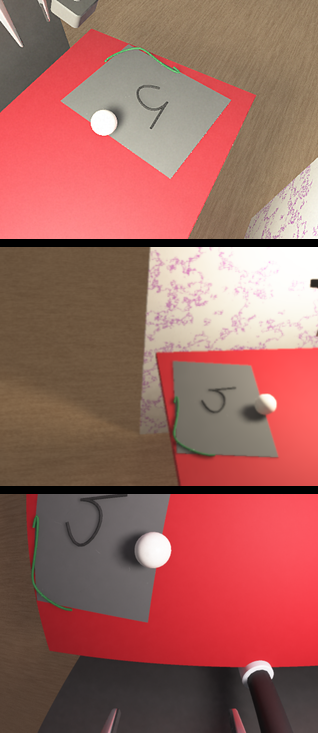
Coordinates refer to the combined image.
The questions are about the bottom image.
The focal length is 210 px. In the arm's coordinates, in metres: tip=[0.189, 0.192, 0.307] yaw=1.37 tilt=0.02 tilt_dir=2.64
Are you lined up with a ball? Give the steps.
Ball: pixel (152, 550)
Going straight down, the gripper lands at: (181, 563)
Error right in the image: about -0.045 m
Error up in the image: about 0.042 m
Image right, in the arm's axes = (cos(yaw), sin(yaw)) = (cos(1.37), sin(1.37)) = (0.199, 0.980)
Image up, in the arm's axes = (-sin(yaw), cos(yaw)) = (-0.980, 0.199)
Move = error right * image right + error up * image up = -0.045 * (0.199, 0.980) + 0.042 * (-0.980, 0.199) = (-0.050, -0.036) m
Goal = tip + move = (0.189, 0.192) + (-0.050, -0.036) = (0.139, 0.156) m
Length of the move = sqrt((-0.050)^2 + (-0.036)^2) = 0.062 m
Lined up (within 0.02 m)? 0.062 >= 0.02, so no
